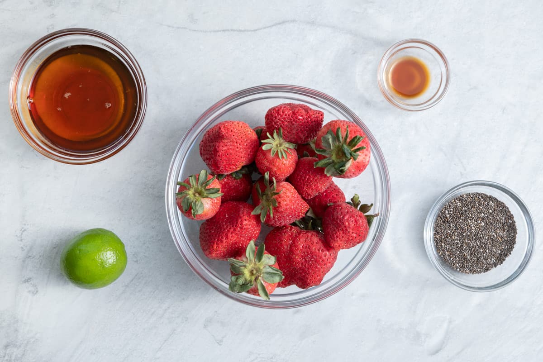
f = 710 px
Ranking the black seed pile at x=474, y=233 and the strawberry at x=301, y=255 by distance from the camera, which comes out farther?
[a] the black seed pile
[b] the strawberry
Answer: a
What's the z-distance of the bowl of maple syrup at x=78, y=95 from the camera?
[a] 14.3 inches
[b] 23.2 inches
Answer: b
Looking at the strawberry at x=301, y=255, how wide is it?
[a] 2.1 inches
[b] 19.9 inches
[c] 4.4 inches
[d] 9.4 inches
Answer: a
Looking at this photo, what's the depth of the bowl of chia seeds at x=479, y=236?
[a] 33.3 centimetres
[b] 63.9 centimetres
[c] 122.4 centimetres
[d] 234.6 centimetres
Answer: b
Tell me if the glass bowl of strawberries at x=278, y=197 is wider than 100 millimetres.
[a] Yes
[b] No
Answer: a
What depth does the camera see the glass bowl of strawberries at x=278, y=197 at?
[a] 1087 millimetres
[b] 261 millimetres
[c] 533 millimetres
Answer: c
